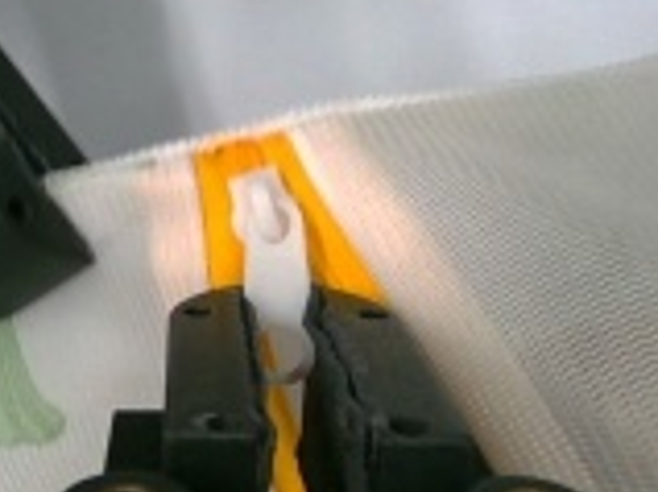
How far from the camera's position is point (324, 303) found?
0.361ft

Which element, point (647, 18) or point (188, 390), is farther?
point (647, 18)

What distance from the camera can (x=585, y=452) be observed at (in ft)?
0.432

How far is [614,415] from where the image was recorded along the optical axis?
0.135 meters

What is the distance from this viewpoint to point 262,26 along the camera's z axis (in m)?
0.174

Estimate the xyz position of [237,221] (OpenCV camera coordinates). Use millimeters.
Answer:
(-13, -3, 129)

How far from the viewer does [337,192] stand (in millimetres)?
136

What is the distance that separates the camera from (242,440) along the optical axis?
76 millimetres

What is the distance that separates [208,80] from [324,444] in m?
0.098

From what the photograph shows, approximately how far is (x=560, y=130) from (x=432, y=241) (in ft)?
0.108

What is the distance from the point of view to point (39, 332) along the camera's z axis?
140 mm

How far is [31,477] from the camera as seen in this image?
14.3 centimetres

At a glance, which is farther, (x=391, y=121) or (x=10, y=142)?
(x=391, y=121)

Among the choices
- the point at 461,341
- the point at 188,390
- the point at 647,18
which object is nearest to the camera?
the point at 188,390

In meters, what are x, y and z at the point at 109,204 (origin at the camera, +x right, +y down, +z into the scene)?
(-0.032, -0.006, 0.126)

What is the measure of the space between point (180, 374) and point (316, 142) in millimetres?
59

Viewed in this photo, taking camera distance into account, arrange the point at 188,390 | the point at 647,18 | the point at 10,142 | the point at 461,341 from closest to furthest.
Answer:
the point at 188,390 → the point at 10,142 → the point at 461,341 → the point at 647,18

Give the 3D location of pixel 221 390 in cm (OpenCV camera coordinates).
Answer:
(-1.0, 1.4, 8.4)

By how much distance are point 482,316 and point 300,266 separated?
1.31 inches

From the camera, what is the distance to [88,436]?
141mm

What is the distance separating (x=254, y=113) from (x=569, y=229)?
2.32 inches

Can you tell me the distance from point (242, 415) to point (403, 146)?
2.96 inches
